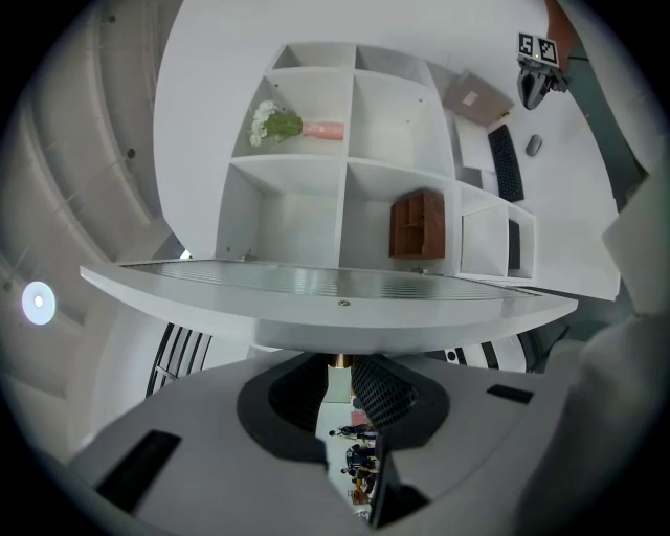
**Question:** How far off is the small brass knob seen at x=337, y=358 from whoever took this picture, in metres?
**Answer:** 0.097 m.

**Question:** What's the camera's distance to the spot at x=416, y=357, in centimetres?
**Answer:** 7.9 cm.

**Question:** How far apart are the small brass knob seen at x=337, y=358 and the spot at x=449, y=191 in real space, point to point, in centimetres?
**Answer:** 51.2 cm.

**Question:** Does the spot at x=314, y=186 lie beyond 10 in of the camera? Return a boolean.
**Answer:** True

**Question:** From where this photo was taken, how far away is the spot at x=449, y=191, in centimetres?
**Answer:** 37.6 cm.

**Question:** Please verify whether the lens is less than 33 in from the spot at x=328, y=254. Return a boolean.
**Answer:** True

